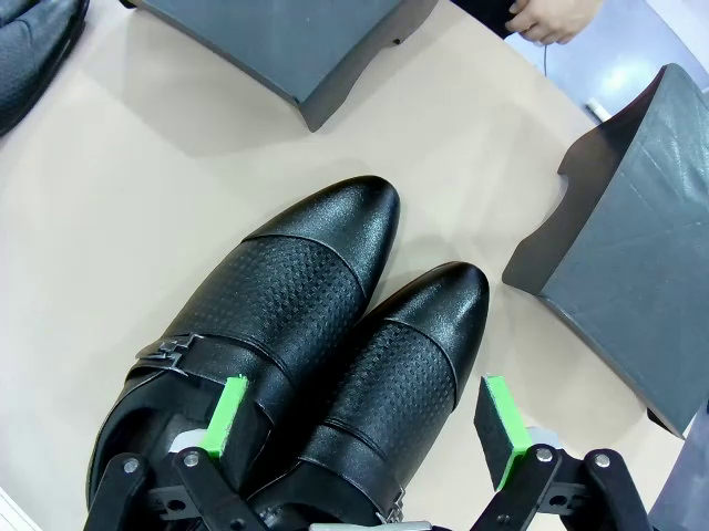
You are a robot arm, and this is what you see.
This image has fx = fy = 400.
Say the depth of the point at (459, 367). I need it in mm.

229 millimetres

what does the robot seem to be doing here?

it looks like the gripper is handling a pair of black shoes on a table.

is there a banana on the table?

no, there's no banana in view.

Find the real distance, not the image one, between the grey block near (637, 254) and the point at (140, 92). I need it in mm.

384 millimetres

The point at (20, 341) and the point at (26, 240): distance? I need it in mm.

76 millimetres

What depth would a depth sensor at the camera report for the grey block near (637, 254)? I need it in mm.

224 millimetres

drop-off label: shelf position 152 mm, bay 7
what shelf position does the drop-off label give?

the label gives a shelf position of 152 mm.

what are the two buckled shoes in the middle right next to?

each other, side by side

